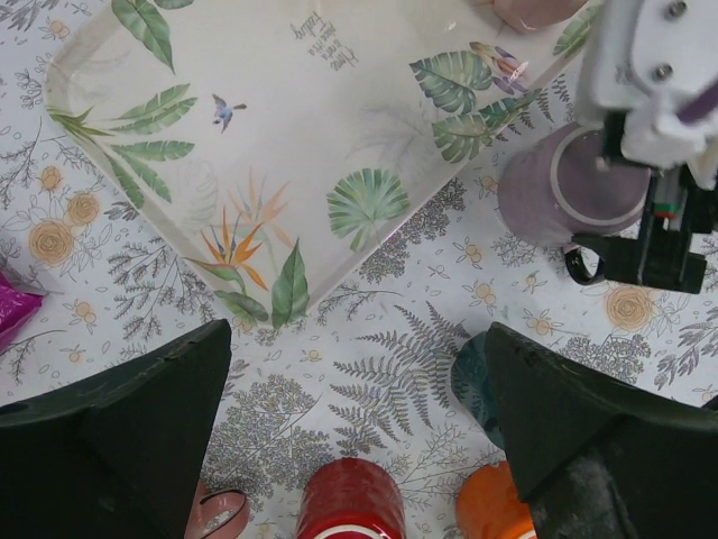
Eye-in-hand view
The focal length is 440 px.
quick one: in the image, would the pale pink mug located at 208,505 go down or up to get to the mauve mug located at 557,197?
up
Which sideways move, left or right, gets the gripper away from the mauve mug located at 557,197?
left
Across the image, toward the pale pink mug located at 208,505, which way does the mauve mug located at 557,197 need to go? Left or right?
left
